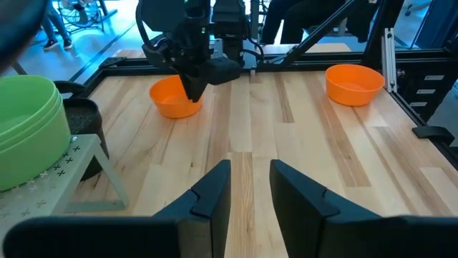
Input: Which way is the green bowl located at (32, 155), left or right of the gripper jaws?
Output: Left.
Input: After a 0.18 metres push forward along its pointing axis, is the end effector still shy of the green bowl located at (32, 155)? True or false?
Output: False.
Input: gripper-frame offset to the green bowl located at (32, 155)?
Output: 0.180 metres to the left, 0.031 metres down, 0.080 metres forward.
